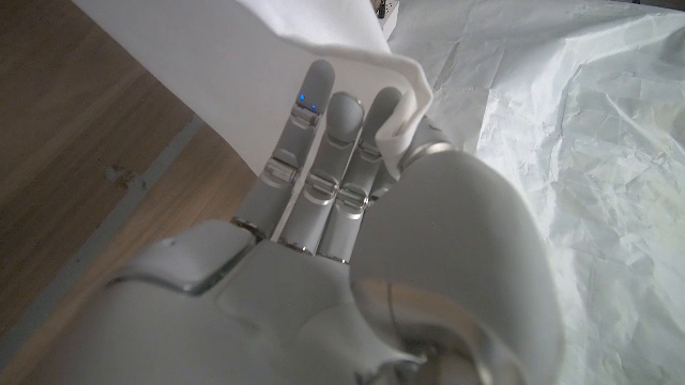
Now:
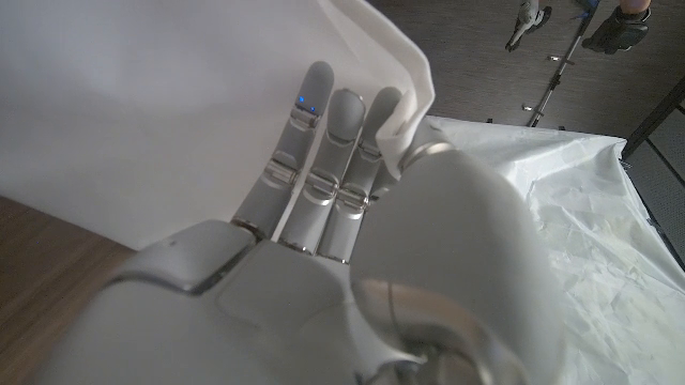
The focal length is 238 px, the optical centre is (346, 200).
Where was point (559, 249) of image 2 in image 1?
[589, 134]
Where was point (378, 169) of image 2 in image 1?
moved
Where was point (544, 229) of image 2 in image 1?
[578, 115]
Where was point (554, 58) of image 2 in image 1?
out of view
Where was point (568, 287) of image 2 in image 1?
[588, 169]
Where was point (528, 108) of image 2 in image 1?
out of view
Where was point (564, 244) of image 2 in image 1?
[596, 130]
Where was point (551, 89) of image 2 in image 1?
out of view
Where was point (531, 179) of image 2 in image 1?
[579, 62]
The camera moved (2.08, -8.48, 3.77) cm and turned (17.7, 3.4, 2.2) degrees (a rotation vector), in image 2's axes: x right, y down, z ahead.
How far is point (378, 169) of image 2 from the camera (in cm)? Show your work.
Same point in image 1: it moved, so can't triangulate
Depth by eye ≈ 11.4 cm
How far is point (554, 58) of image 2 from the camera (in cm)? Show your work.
Same point in image 1: out of view, so can't triangulate
Depth by eye ≈ 143.5 cm
